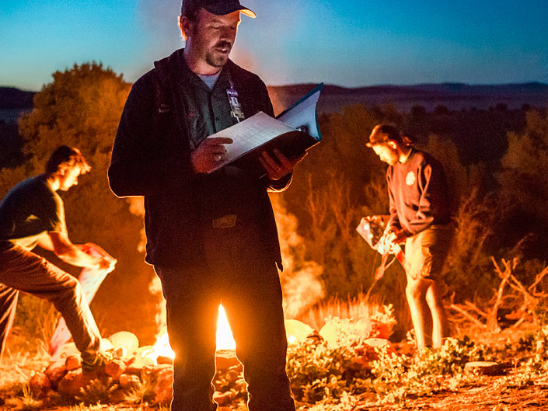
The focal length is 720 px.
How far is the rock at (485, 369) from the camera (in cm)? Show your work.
Edge pixels: (464, 367), (508, 369)
Real span ≈ 32.7 cm
Span in pixels = sqrt((508 - 464)^2 + (369 - 367)^2) = 44 px
Distance from the camera = focal length * real span / span in pixels = 720 * 32.7 / 44 = 535.1 cm
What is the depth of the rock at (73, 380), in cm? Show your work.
Edge pixels: (81, 369), (60, 393)
Real span ≈ 27.3 cm
Span in pixels = sqrt((81 - 60)^2 + (393 - 369)^2) = 32 px
Distance from the camera = focal length * real span / span in pixels = 720 * 27.3 / 32 = 614.2 cm
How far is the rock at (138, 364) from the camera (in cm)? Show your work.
Edge pixels: (128, 364), (155, 364)
Real span ≈ 23.9 cm
Span in pixels = 155 - 128 = 27 px
Distance from the camera = focal length * real span / span in pixels = 720 * 23.9 / 27 = 637.3 cm
